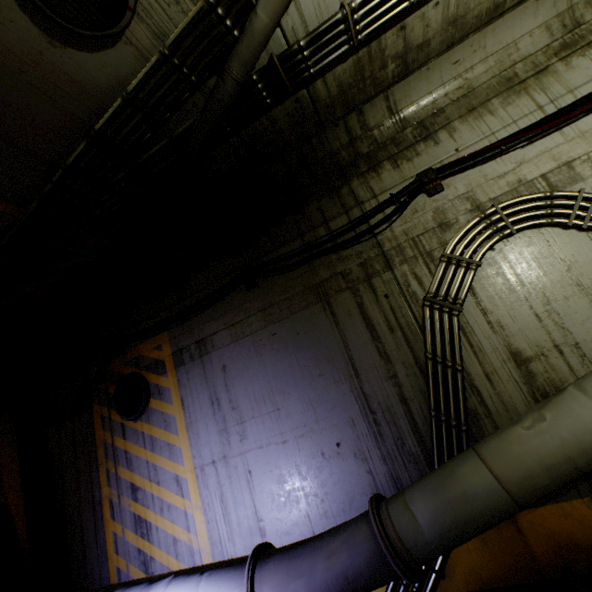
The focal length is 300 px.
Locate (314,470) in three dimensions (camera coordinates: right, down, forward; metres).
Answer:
(0.25, 2.30, 3.91)

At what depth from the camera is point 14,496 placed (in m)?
6.04

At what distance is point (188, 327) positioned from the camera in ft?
17.0

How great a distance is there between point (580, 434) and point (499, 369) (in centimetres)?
130

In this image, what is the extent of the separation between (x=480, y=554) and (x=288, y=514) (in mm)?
2210

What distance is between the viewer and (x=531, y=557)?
9.71 ft

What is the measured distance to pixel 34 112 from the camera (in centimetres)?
299

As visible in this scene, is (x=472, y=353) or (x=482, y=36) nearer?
(x=472, y=353)

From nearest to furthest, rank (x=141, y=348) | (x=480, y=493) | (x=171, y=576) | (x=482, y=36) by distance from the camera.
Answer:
1. (x=480, y=493)
2. (x=171, y=576)
3. (x=482, y=36)
4. (x=141, y=348)

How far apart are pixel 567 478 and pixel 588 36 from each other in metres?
5.07

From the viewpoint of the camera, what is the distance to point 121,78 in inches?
117

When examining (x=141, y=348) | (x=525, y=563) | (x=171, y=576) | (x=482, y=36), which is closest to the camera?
(x=525, y=563)

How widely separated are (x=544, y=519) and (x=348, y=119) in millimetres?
5313

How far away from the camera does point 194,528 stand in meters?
4.40

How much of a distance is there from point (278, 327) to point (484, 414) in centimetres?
279

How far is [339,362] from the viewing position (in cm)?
406

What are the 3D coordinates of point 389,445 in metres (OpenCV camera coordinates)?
(1.15, 1.83, 3.63)

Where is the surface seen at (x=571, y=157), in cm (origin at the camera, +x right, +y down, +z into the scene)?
(325, -163, 349)

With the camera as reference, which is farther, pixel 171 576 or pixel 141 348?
pixel 141 348

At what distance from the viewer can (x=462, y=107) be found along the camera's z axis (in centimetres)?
410

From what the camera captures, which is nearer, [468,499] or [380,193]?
[468,499]

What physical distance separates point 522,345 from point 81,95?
5.38 metres

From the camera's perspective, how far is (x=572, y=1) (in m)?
3.70
